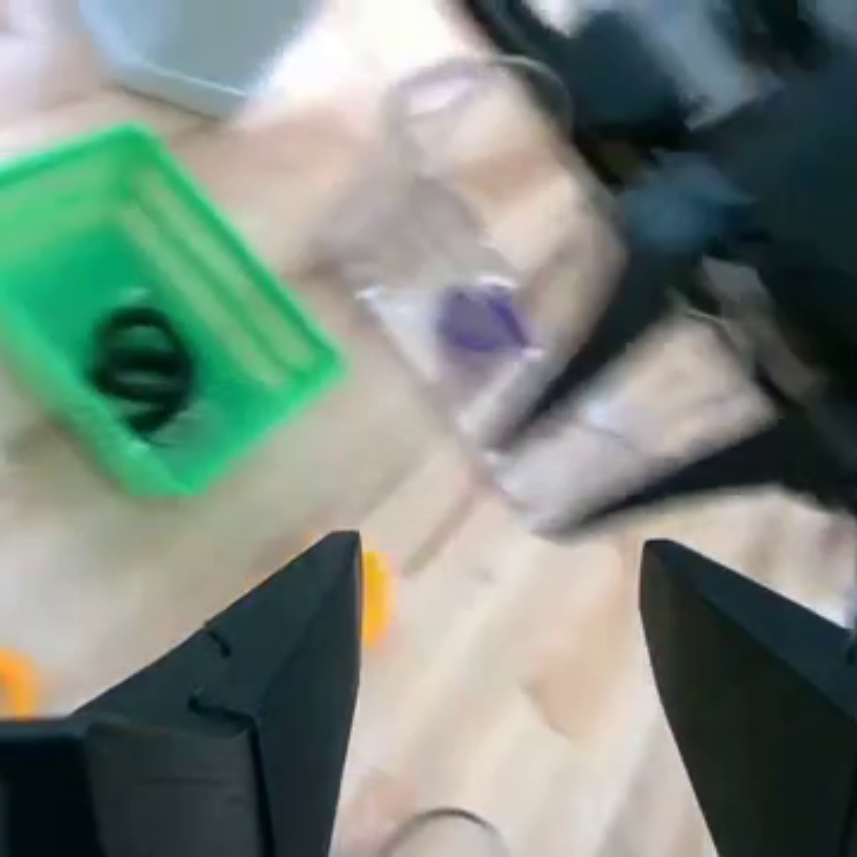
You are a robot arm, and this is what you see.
Query: Looking at the image, are the gripper's fingertips to the left or to the right of the black spring keychain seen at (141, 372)?
a) right
b) left
Result: a
Query: Which sideways direction, as seen in the image, moves the gripper away from the green tray seen at (84, 234)?
a) right
b) left
Result: a
